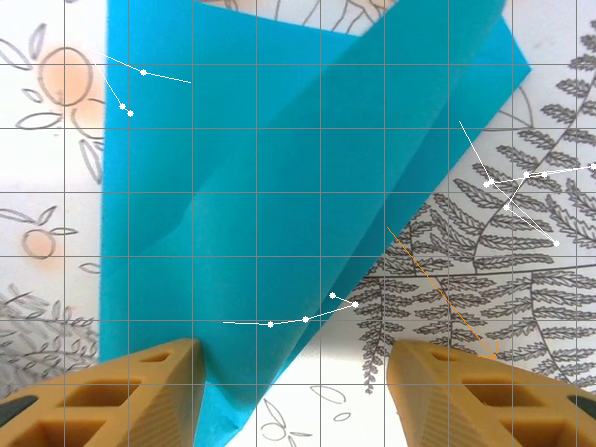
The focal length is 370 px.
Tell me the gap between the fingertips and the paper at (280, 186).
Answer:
1.8 inches
